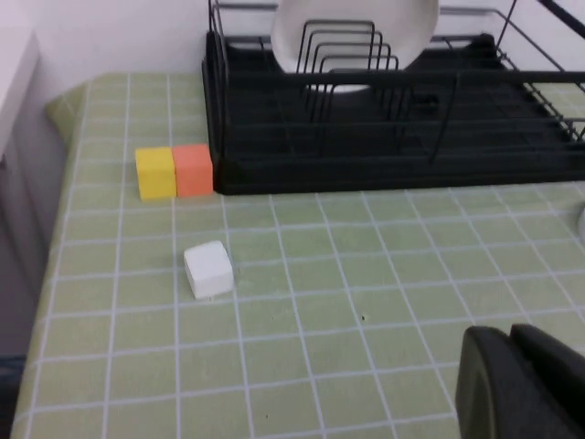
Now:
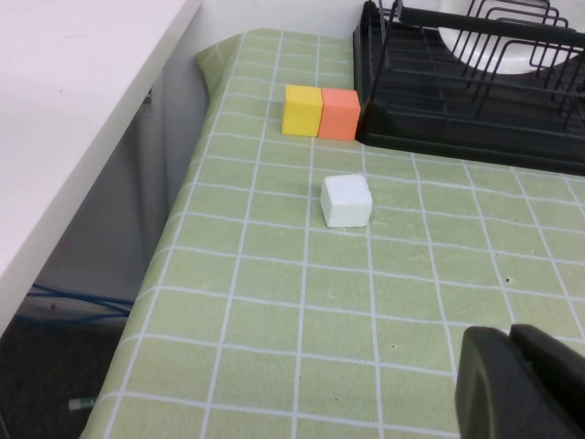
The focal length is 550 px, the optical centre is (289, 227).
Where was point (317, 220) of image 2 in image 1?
[185, 292]
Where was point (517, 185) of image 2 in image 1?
[367, 211]
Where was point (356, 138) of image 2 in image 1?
[214, 190]
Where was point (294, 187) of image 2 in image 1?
[159, 260]
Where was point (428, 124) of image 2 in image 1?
[279, 168]
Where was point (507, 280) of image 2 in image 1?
[363, 318]
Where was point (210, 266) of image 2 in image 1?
[82, 373]
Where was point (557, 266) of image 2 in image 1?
[405, 292]
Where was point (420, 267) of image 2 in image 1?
[286, 323]
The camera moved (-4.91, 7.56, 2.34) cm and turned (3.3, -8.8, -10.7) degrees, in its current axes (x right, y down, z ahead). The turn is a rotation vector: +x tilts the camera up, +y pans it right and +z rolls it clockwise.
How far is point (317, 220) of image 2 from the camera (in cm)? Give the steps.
Match in image 1: (185, 292)
Lens distortion: small
With the camera's turn undone = (185, 292) rotated by (-3.3, 8.8, 10.7) degrees = (257, 310)
Parallax in y = 310 - 220 = 90 px
Pixels from centre = 310 - 227 = 83 px
Depth = (focal length × move down - pixels from centre × move ahead) / parallax = (550 × 7.56 - 83 × 2.34) / 90 = (4158 - 194.22) / 90 = 3963.78 / 90 = 44.0 cm
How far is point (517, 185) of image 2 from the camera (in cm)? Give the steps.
Match in image 1: (367, 211)
Lens distortion: small
With the camera's turn undone = (367, 211) rotated by (-3.3, 8.8, 10.7) degrees = (454, 266)
Parallax in y = 266 - 185 = 81 px
Pixels from centre = 266 - 227 = 39 px
Depth = (focal length × move down - pixels from centre × move ahead) / parallax = (550 × 7.56 - 39 × 2.34) / 81 = (4158 - 91.26) / 81 = 4066.74 / 81 = 50.2 cm
